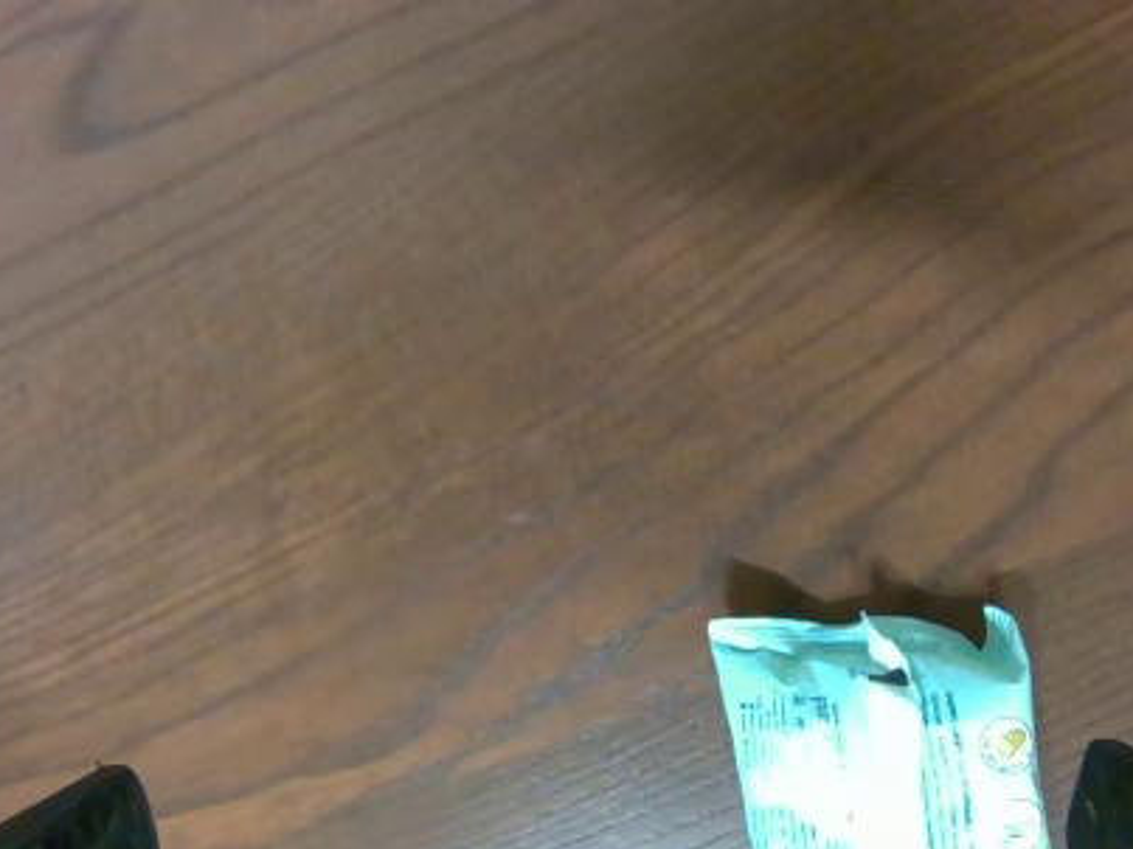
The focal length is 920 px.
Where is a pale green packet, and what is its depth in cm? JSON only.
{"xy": [884, 715], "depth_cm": 21.9}
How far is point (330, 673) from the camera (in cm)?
28.7
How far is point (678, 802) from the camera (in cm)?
25.7
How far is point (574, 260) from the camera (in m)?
0.270
